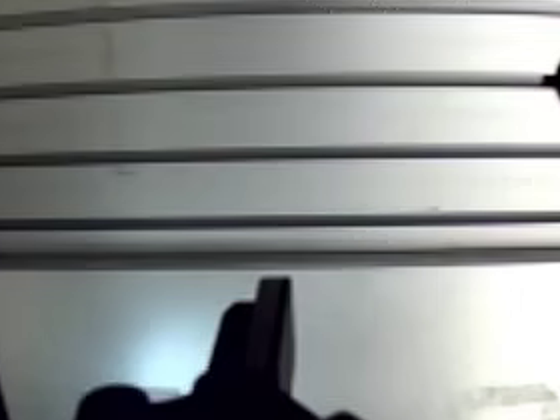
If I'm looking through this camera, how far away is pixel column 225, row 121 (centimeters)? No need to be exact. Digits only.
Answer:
51
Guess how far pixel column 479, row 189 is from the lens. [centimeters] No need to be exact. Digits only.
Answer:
52
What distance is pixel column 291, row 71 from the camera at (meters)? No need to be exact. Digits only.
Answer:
0.50
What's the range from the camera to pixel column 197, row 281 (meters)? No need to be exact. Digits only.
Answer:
0.54
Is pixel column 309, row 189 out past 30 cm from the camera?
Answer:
yep
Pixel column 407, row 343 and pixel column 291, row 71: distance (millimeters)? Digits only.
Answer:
217
